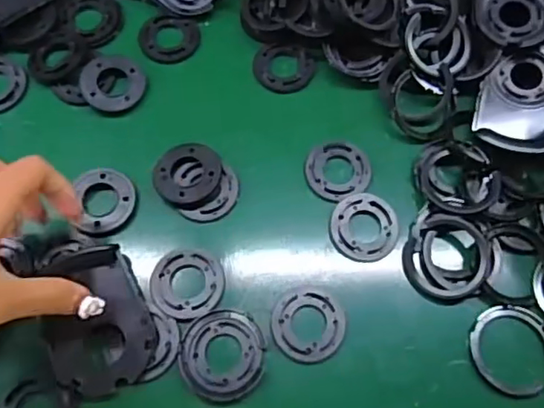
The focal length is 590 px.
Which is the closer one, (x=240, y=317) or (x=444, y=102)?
(x=240, y=317)

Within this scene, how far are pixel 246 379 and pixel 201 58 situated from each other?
0.236 meters

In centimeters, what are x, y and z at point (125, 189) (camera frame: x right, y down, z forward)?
(-9.5, -1.0, 38.5)

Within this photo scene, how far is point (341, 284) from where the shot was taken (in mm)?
367

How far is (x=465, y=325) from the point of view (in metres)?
0.359

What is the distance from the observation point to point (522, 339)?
35.6 cm

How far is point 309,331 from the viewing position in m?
0.356

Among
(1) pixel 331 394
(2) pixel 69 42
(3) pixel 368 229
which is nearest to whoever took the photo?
(1) pixel 331 394

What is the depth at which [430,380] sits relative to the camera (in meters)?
0.348

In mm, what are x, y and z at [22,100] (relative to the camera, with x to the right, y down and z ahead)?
(-175, -73, 414)

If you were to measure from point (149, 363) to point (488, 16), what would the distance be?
0.320 metres

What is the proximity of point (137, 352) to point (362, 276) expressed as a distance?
0.141 m

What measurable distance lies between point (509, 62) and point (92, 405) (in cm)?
34.8

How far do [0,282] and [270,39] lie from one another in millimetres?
252

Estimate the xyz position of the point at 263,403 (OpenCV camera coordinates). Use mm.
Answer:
(-4, 112, 344)

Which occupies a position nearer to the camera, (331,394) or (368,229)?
(331,394)

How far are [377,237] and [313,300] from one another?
5.9cm

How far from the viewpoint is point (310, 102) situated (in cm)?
45.5

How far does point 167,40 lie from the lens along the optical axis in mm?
432

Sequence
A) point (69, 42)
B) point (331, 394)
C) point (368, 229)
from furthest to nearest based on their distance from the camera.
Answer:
point (69, 42), point (368, 229), point (331, 394)

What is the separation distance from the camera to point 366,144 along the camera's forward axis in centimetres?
42.9

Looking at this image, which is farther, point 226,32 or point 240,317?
point 226,32

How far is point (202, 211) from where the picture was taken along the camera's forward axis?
384 millimetres
